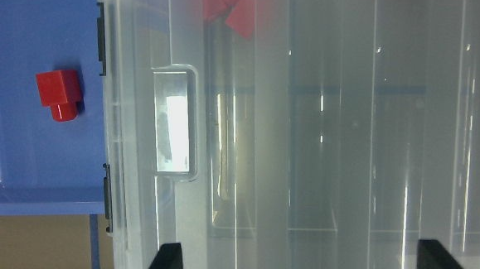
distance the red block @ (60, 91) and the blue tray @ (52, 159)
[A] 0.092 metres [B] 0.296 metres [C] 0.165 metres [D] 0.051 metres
[A] 0.092 metres
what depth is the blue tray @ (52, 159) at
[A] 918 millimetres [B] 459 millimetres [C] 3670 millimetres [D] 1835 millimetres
[B] 459 millimetres
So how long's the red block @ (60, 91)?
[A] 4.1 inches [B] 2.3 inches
[B] 2.3 inches
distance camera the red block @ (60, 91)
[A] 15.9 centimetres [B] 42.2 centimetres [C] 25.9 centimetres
[B] 42.2 centimetres
